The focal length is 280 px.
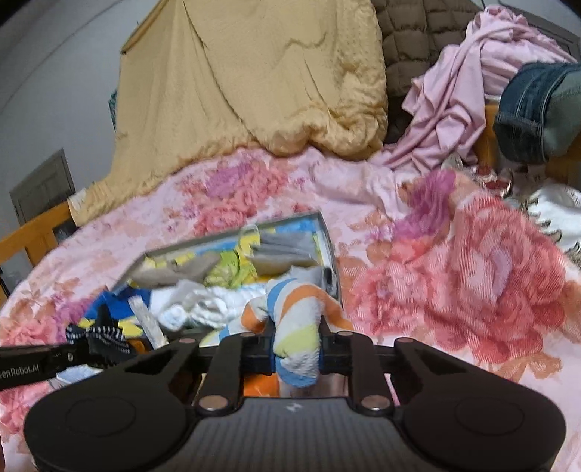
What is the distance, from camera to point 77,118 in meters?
1.16

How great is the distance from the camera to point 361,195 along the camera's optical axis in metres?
0.46

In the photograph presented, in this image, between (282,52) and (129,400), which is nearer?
(129,400)

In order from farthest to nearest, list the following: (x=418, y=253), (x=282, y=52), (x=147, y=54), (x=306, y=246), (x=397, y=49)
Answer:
1. (x=147, y=54)
2. (x=282, y=52)
3. (x=397, y=49)
4. (x=306, y=246)
5. (x=418, y=253)

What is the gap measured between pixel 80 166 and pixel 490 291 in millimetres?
1855

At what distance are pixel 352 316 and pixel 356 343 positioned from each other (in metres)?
0.19

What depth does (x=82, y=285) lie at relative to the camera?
412 millimetres

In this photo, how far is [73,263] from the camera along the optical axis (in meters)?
0.45

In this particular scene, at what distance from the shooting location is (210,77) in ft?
2.93

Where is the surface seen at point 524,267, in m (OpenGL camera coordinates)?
(0.156, -0.018, -0.136)

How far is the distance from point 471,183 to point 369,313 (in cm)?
16.6

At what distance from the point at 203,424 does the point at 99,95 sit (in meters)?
1.71

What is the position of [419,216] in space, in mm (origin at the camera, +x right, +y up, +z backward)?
(163, 27, -325)

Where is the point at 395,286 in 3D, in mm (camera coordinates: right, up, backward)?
(100, -47, -249)

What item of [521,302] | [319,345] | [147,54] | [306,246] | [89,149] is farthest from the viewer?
[89,149]

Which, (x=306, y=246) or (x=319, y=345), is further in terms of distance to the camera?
(x=306, y=246)

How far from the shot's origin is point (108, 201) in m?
0.75

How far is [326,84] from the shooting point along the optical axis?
0.78 m

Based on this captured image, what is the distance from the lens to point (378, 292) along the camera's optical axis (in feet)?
0.89

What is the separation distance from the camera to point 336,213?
483 millimetres

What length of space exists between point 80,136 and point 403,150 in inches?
65.99

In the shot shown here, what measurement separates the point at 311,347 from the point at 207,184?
0.68 metres

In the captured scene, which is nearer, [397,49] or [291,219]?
[291,219]
